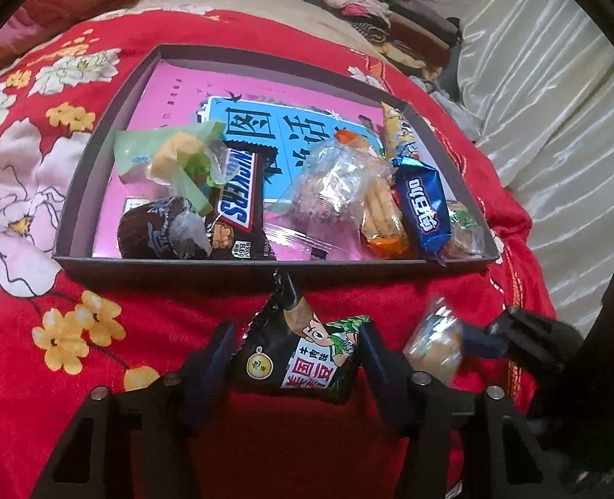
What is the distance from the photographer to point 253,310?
4.36 inches

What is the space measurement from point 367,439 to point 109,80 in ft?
1.047

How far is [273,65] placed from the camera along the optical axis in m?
0.218

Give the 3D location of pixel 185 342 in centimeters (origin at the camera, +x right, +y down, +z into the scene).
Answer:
(-5.1, 3.8, 9.6)

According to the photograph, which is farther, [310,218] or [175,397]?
[310,218]

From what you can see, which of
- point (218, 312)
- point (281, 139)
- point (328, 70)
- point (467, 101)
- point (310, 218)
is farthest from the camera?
point (467, 101)

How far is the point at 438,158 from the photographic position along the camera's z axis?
0.255m

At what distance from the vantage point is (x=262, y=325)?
0.095 metres

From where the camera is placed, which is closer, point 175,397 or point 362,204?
point 175,397

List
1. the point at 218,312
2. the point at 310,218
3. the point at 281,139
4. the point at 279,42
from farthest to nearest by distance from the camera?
the point at 279,42, the point at 281,139, the point at 310,218, the point at 218,312

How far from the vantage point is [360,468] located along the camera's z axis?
0.097m

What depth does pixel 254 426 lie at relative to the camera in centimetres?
9.2

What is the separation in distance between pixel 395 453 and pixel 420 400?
0.255ft

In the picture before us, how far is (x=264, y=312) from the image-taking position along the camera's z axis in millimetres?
98

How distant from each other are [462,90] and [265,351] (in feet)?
6.275

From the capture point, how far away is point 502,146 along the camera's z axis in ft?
3.476

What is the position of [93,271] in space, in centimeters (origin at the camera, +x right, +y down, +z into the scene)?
(-8.0, 0.7, 7.5)

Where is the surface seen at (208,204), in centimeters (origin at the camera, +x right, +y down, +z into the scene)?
(-4.4, -2.0, 11.1)

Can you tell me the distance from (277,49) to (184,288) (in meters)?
0.373

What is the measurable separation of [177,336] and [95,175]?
0.308 feet

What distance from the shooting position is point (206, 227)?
0.111 m

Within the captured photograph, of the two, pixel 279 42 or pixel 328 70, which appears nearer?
pixel 328 70

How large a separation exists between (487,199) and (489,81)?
162.1 cm
